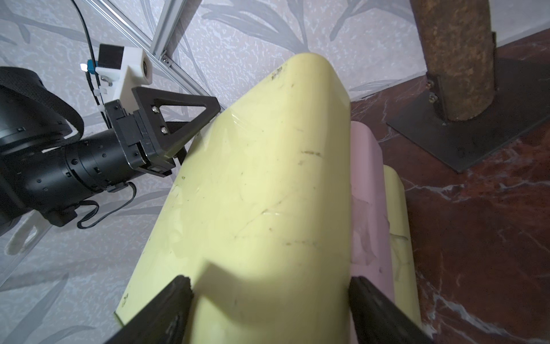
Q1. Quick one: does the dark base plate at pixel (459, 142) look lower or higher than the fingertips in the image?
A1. higher

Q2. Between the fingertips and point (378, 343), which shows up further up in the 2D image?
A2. the fingertips

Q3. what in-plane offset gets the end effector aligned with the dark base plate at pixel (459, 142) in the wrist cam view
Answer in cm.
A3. 24.4 right, 1.0 up

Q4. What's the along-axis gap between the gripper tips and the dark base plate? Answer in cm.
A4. 17.8

